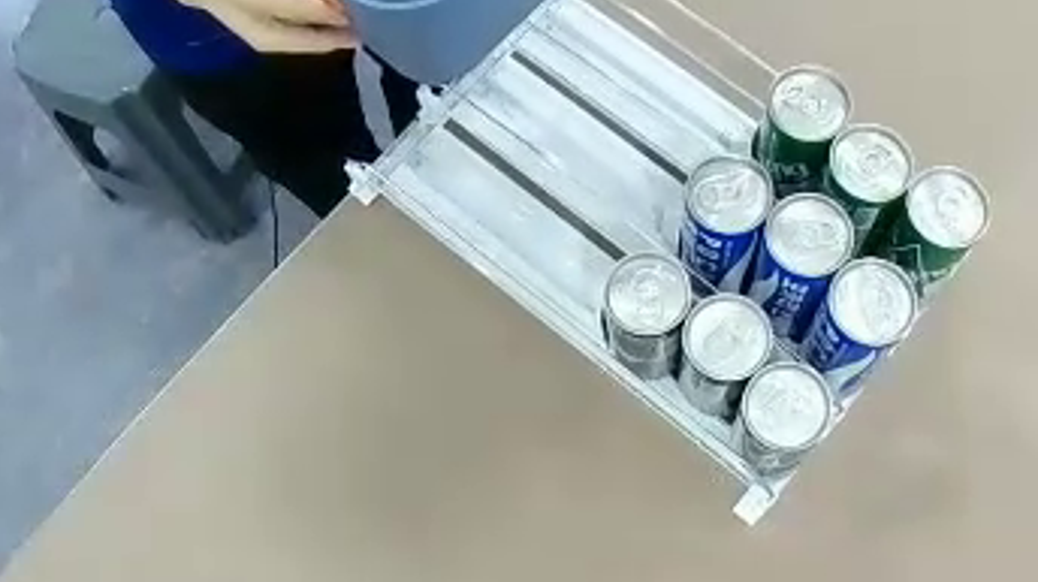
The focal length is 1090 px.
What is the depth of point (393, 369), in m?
0.76
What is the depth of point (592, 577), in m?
0.71
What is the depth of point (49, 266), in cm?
179.7
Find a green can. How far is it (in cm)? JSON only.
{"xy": [807, 110], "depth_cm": 62.1}
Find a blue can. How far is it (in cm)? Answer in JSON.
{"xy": [725, 197], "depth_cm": 61.3}
